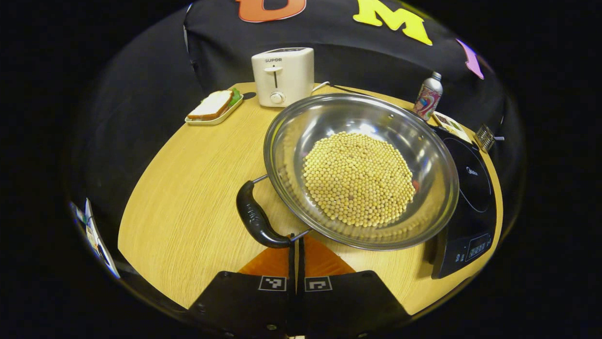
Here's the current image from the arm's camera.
Question: Tell me how far into the scene the spot at pixel (325, 216) sits, measured from the camera. Tell me briefly.
Answer: Close to 17.5 centimeters.

Question: Verify: the spot at pixel (246, 248) has smaller depth from the camera than the spot at pixel (336, 98).
Answer: Yes.

Question: Quick check: how far is the spot at pixel (325, 216) from the spot at pixel (336, 98)? Tell me briefly.
Answer: Somewhere around 21.2 centimeters.

Question: So how far away from us is the spot at pixel (390, 79) in this picture? Tell me briefly.
Answer: 45.4 centimeters.

Question: between the spot at pixel (375, 107) and the spot at pixel (409, 191) which is further from camera
Answer in a sentence.
Answer: My answer is the spot at pixel (375, 107).

